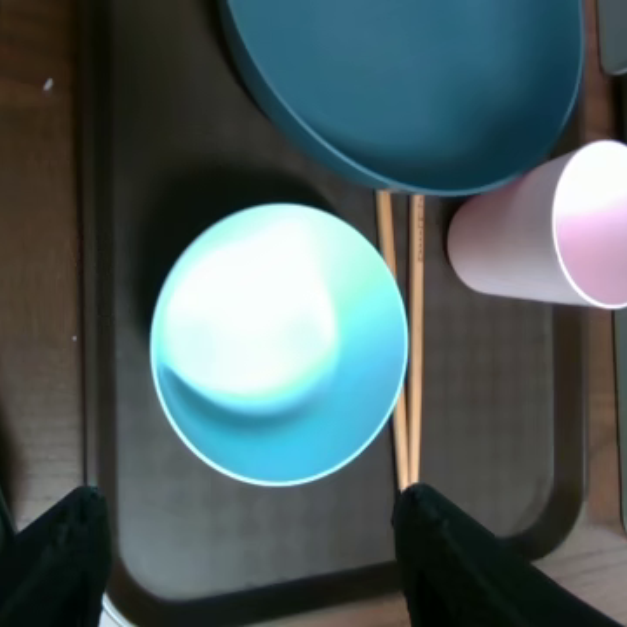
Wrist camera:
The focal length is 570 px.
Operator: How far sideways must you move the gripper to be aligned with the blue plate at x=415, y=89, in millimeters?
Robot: The side-to-side move that centers the gripper on the blue plate at x=415, y=89 is 93 mm right.
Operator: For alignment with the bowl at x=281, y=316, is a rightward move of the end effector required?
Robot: Yes
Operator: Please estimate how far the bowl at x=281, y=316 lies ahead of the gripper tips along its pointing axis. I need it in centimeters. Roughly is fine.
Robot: In the pointing direction, the distance still to close between the jaws and the bowl at x=281, y=316 is 19 cm.
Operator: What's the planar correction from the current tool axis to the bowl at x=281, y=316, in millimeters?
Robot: The sideways and vertical offset from the gripper's axis to the bowl at x=281, y=316 is 17 mm right and 55 mm down.
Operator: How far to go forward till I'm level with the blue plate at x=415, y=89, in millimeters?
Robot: Depth-wise, along the approach, the blue plate at x=415, y=89 lies in front of the fingers by 266 mm.
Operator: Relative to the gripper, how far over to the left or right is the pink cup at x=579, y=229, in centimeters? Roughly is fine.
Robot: The TCP must translate sideways to align with the pink cup at x=579, y=229, by 18 cm right.
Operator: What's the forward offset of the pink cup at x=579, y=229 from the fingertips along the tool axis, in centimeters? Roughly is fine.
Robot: Looking down the gripper's axis, the fingertips are behind the pink cup at x=579, y=229 by 22 cm.
